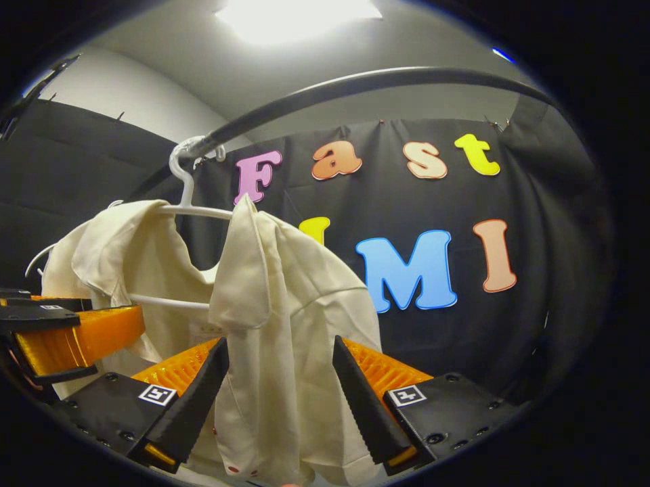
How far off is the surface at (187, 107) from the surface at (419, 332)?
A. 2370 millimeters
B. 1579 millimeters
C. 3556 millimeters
A
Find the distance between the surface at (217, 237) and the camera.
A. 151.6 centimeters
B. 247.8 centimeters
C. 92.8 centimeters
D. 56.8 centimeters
C
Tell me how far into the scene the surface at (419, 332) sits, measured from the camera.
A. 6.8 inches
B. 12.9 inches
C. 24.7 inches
C
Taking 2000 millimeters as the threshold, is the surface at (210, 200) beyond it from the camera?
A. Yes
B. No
B
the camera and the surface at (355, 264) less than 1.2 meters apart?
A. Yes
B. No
A
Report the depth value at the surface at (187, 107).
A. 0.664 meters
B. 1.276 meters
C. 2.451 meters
B
